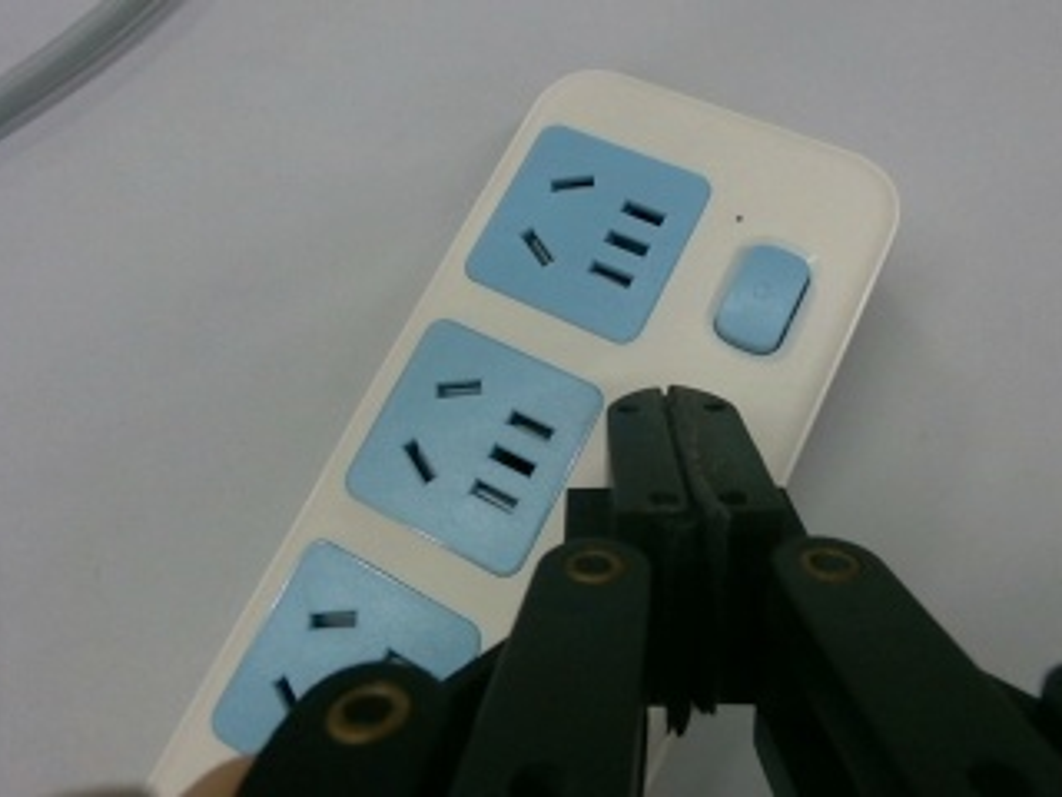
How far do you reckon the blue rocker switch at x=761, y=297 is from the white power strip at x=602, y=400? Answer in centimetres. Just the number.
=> 3.1
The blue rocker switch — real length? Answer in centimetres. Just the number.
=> 1.8
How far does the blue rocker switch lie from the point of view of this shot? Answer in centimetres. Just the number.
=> 11.8
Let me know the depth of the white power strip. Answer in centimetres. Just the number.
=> 11.8
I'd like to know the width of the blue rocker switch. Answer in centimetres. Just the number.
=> 1.2
